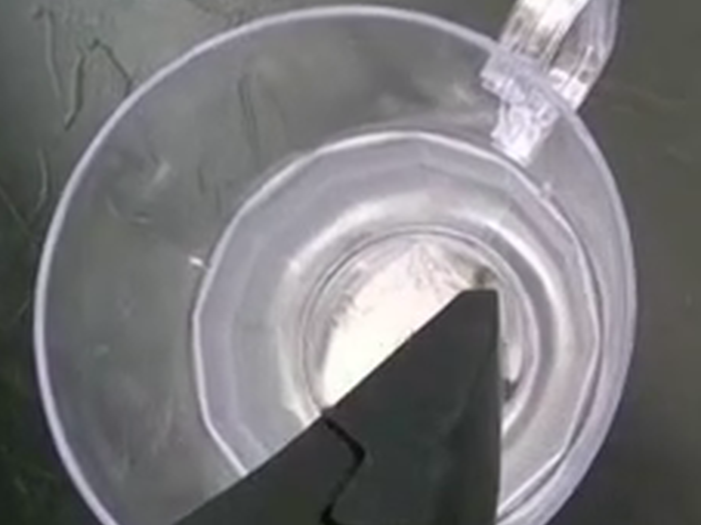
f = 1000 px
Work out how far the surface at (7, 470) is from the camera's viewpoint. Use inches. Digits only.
8.1
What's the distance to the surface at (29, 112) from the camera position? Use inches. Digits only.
8.6
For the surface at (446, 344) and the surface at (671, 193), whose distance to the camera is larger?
surface at (671, 193)
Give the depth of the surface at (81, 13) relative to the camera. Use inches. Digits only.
8.8
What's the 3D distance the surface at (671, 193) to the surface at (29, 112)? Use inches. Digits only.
5.2
